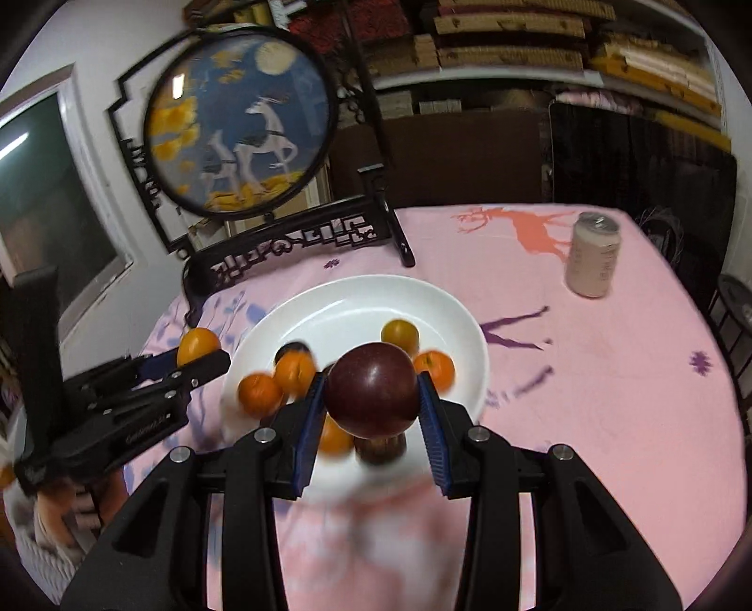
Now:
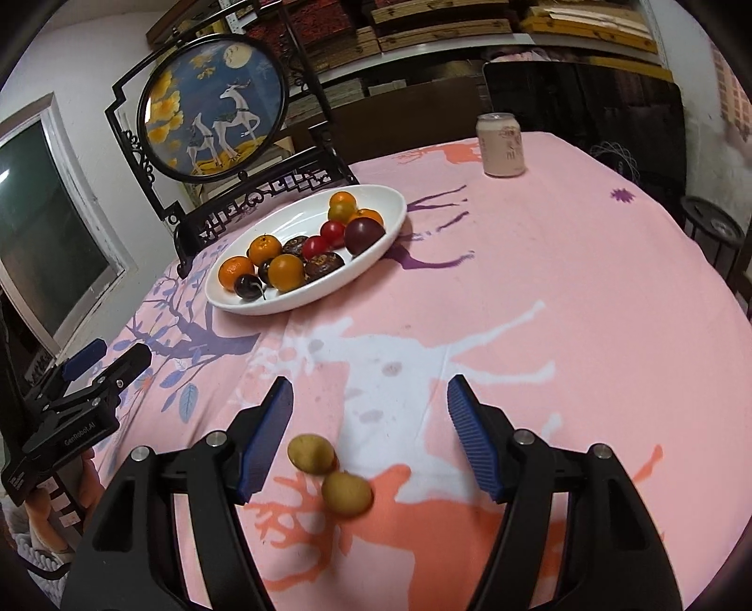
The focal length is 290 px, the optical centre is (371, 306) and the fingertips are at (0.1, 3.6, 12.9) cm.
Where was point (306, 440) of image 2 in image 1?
out of view
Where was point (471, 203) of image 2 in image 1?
[555, 348]
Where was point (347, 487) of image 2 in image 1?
out of view
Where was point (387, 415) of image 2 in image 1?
out of view
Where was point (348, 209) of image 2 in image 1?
[411, 339]
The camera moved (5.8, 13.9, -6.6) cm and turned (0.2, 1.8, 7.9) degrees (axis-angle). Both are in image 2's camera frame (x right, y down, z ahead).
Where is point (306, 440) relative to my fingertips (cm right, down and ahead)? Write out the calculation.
Same point in image 1: out of view, so can't triangulate
Estimated depth ≈ 14.4 cm
Right of the camera ≈ -3.6 cm
Down from the camera ≈ 7.3 cm
From the fingertips = (right, down, depth) - fingertips = (-3.6, 7.3, 14.4) - (0.1, 3.6, 12.9) = (-3.7, 3.7, 1.5) cm
Between the fingers? no
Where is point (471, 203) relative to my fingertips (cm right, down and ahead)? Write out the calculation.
Same point in image 1: (555, 348)
Lens distortion: too large to triangulate
Estimated depth ≈ 31.3 cm
Right of the camera ≈ 11.7 cm
Down from the camera ≈ -12.2 cm
From the fingertips = (right, down, depth) - fingertips = (11.7, -12.2, 31.3) - (0.1, 3.6, 12.9) = (11.6, -15.8, 18.4) cm
Between the fingers? no
